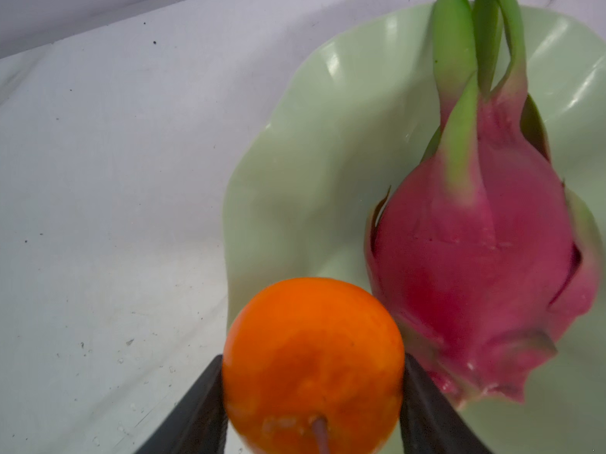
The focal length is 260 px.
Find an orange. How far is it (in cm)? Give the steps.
Pixel: (314, 355)
Opposite edges: (222, 367), (403, 367)
Size in the image = 403 − 222 = 181 px
Actual size ≈ 5.6 cm
Distance = focal length × actual size / size in the image = 260 × 5.6 / 181 = 8.0 cm
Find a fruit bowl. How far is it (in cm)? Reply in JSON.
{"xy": [340, 144], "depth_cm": 15.3}
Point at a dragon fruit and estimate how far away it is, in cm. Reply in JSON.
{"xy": [483, 253], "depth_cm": 9.2}
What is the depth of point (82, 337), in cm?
18.5
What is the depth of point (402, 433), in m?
0.088
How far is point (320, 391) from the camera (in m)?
0.073
